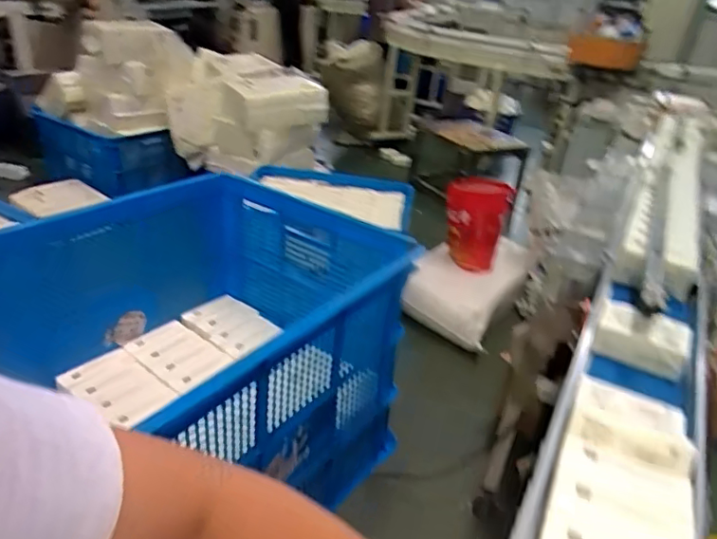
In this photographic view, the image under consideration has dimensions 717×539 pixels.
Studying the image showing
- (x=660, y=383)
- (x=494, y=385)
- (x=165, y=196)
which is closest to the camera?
(x=660, y=383)

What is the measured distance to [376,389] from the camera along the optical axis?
3.575 feet

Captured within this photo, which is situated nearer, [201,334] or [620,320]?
[620,320]

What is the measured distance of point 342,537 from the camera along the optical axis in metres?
0.377

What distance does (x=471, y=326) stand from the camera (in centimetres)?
252.0

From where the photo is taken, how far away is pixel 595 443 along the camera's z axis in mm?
656

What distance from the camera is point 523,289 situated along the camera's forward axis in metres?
2.827

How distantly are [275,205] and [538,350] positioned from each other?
748 millimetres

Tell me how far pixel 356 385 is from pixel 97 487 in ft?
2.602

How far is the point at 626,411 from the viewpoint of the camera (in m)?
0.751

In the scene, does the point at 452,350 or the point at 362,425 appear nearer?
the point at 362,425

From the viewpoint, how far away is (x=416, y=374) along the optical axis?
234.6cm

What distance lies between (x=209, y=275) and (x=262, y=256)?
0.152 metres

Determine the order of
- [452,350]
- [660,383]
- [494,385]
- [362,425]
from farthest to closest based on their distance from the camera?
1. [452,350]
2. [494,385]
3. [362,425]
4. [660,383]

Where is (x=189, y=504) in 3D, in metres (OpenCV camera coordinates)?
(-0.108, 0.150, 0.348)

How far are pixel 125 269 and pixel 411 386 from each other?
1.348 metres

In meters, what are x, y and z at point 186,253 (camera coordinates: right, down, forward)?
(-0.408, -0.037, 1.297)

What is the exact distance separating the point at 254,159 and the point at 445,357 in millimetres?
1353

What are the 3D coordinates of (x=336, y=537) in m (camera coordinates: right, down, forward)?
(-0.015, 0.184, 0.374)

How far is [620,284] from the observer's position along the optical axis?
47.14 inches

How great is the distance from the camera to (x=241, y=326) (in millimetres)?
1293

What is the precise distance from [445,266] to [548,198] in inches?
24.10

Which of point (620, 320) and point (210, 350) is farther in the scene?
point (210, 350)
